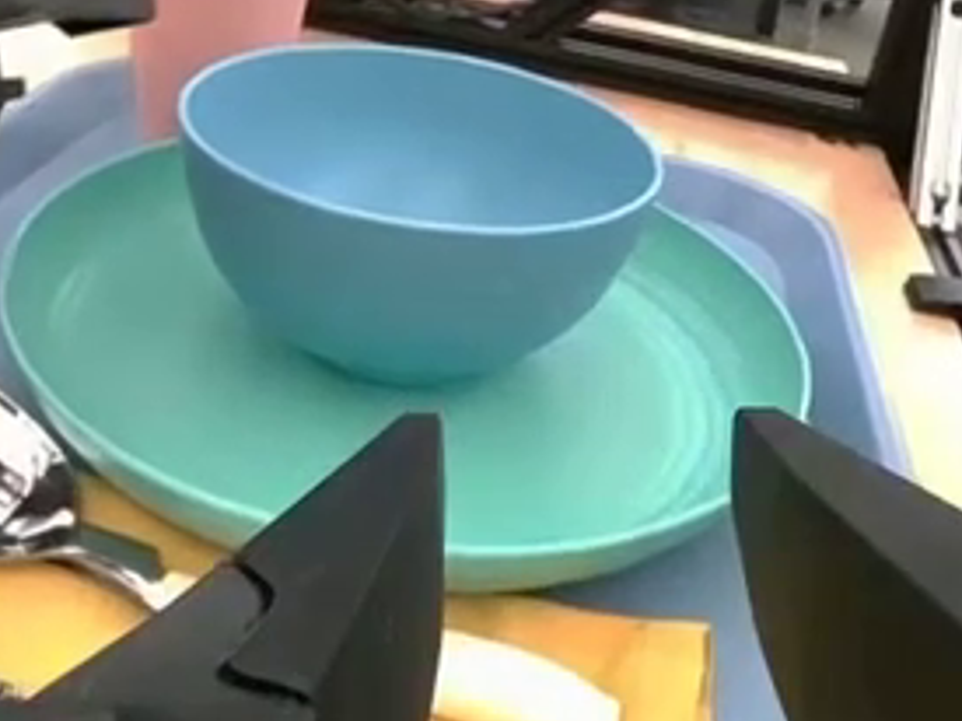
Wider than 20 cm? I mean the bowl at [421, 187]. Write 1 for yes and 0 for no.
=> 0
